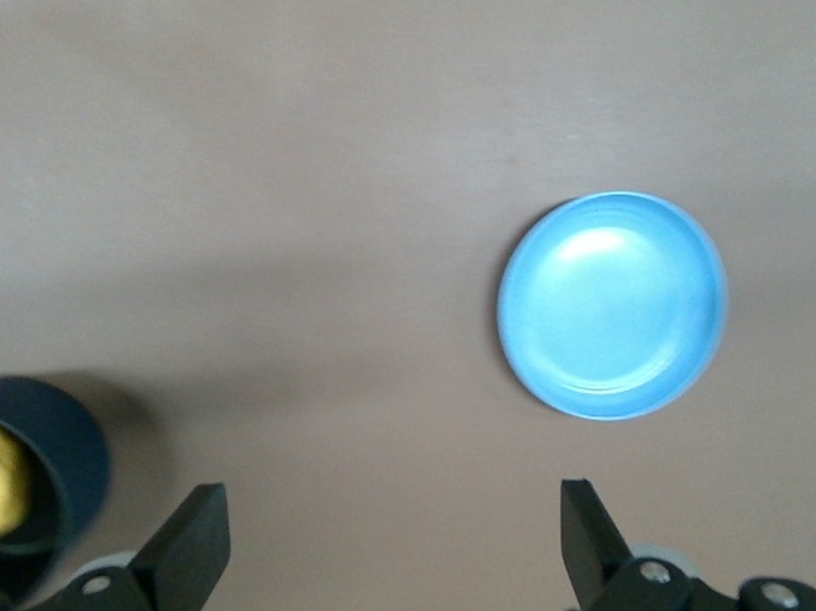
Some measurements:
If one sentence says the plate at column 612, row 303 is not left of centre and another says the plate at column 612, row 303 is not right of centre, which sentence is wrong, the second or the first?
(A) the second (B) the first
A
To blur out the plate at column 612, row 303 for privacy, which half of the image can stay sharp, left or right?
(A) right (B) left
B
